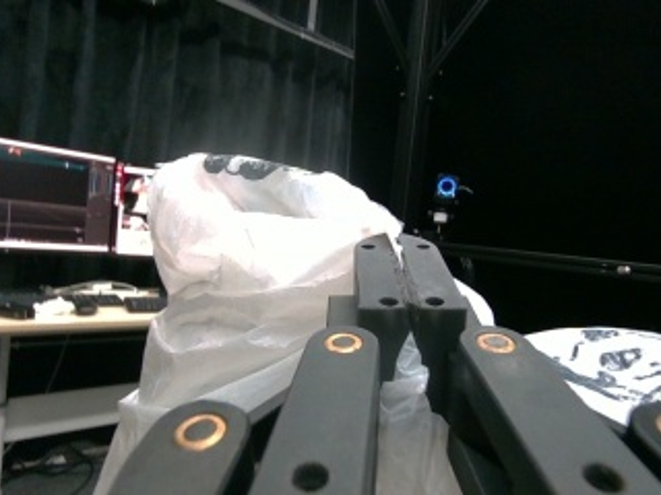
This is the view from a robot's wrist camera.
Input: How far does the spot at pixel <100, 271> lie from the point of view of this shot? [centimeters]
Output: Estimated at 182.7 cm.
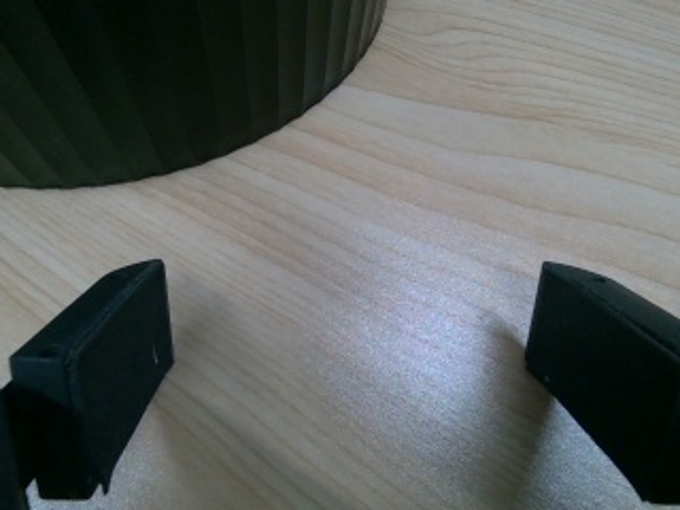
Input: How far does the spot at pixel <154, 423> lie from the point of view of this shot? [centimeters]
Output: Estimated at 9.2 cm.
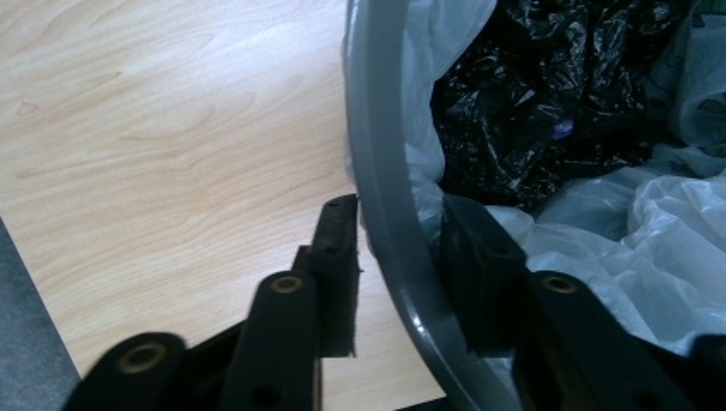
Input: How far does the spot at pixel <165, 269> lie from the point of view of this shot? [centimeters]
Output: Estimated at 38.9 cm.
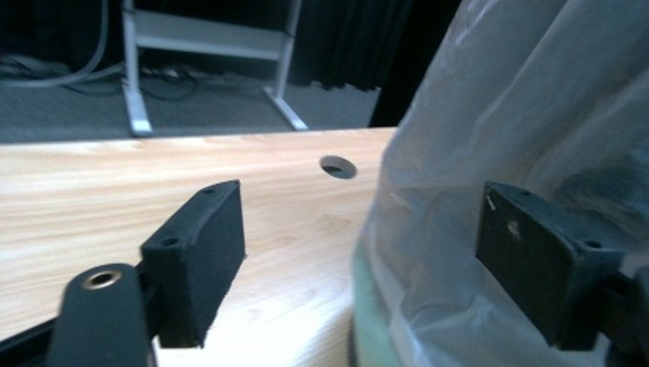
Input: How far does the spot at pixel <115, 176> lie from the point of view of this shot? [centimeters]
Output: Estimated at 31.9 cm.
